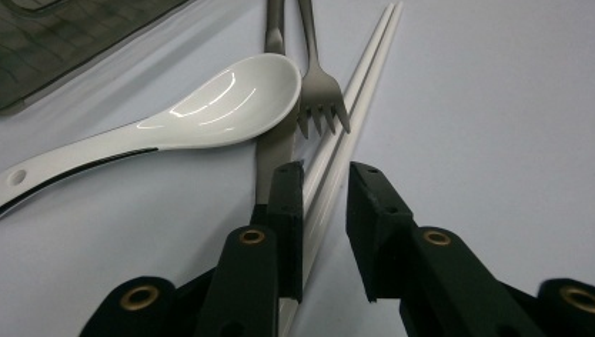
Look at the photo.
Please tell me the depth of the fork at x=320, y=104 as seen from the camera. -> It's about 15.8cm away.
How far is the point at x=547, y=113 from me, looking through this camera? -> Looks like 17.2cm.
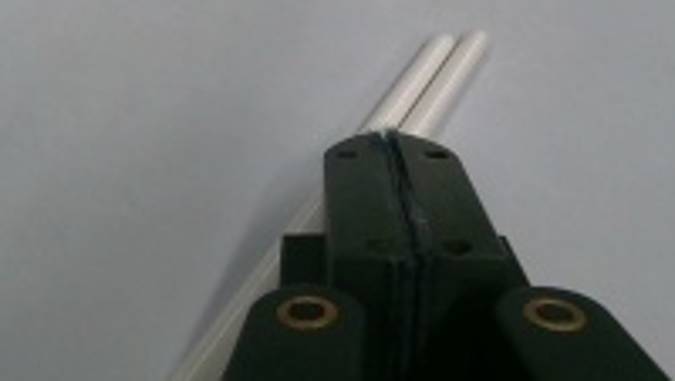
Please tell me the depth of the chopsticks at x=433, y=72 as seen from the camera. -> It's about 12.9cm away.
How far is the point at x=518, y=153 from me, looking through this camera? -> Looks like 12.5cm.
